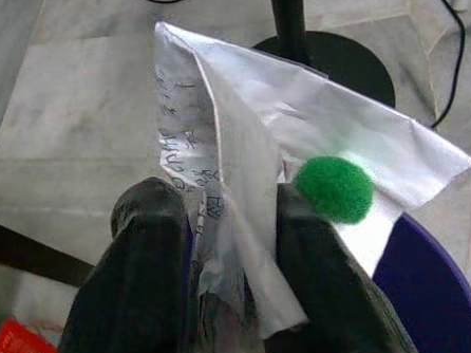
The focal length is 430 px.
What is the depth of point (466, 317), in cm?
30.3
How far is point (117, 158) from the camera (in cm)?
80.0
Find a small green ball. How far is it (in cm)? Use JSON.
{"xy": [334, 185], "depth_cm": 9.8}
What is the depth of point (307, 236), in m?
0.068
